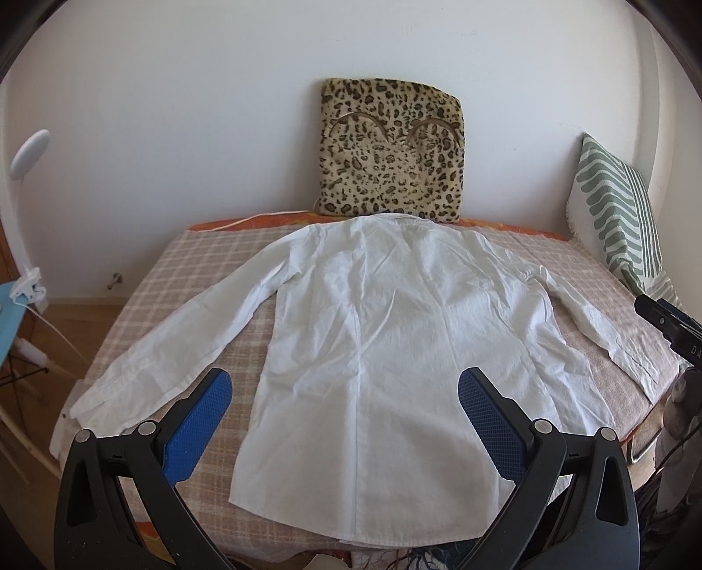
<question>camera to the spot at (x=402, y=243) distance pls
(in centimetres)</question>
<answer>47.9 centimetres</answer>
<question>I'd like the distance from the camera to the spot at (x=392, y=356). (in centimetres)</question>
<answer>28.1 centimetres</answer>
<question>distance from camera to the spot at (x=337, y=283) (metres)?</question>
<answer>0.369 metres</answer>
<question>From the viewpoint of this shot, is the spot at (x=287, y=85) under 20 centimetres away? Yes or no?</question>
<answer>No</answer>
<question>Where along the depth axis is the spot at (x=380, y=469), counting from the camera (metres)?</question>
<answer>0.185 metres</answer>
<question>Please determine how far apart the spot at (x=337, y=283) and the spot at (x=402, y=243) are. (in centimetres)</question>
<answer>17.5 centimetres</answer>
